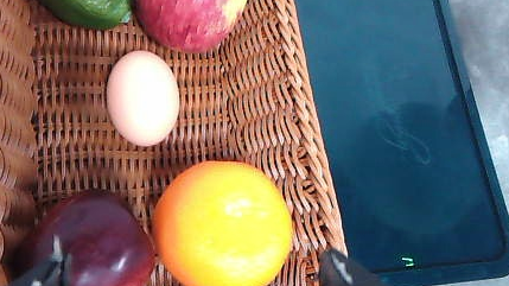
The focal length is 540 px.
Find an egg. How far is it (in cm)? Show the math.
Location: (141, 88)
Edges: (142, 51), (142, 145)
Span in pixels = 145 − 51 = 94 px
Actual span ≈ 5.7 cm
Depth = focal length × actual span / span in pixels = 540 × 5.7 / 94 = 32.7 cm
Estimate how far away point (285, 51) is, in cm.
34.0
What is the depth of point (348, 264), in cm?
11.7
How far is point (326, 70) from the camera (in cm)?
41.8
